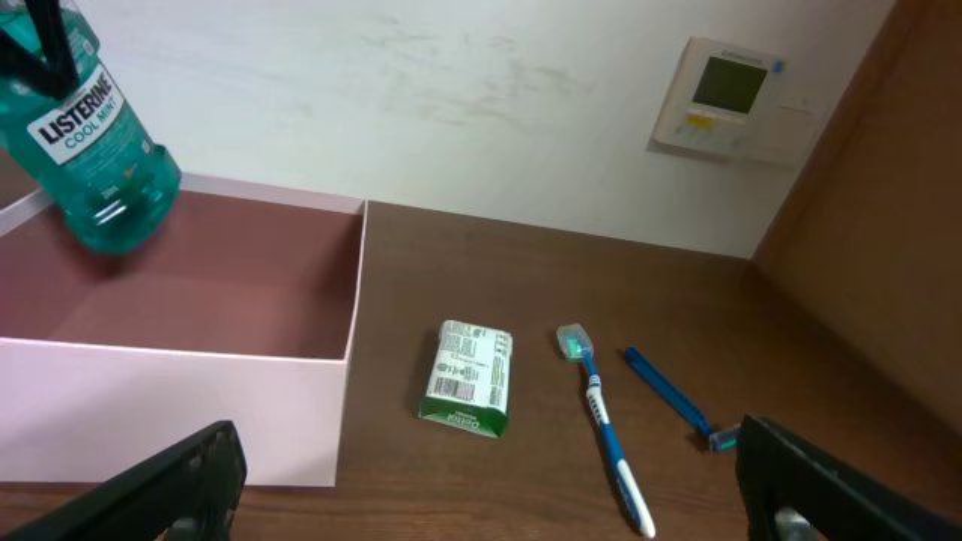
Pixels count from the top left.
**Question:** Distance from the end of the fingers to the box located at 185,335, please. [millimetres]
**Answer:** My estimate: 320 millimetres.

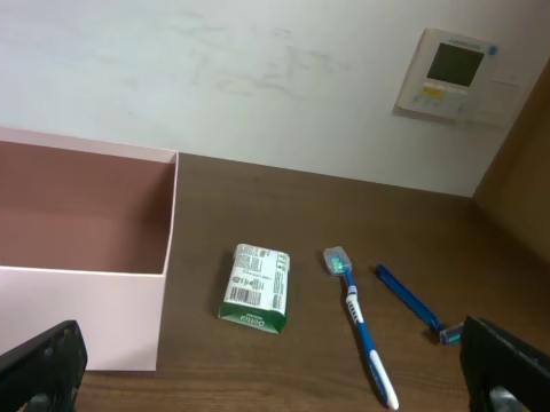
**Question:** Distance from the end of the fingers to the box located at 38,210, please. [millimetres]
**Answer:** My estimate: 384 millimetres.

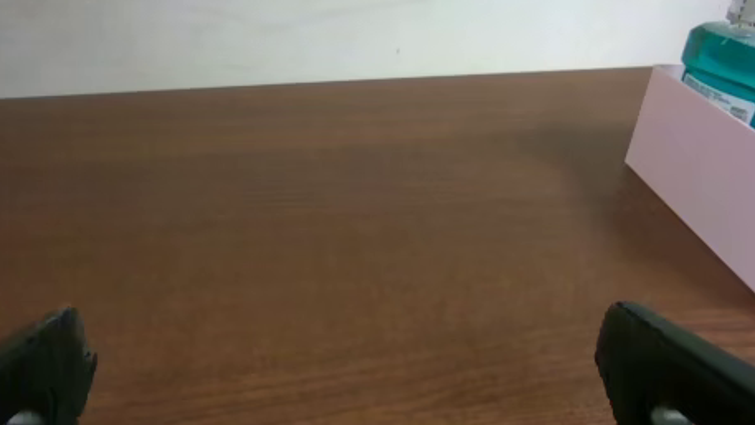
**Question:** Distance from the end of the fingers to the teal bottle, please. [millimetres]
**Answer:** My estimate: 380 millimetres.

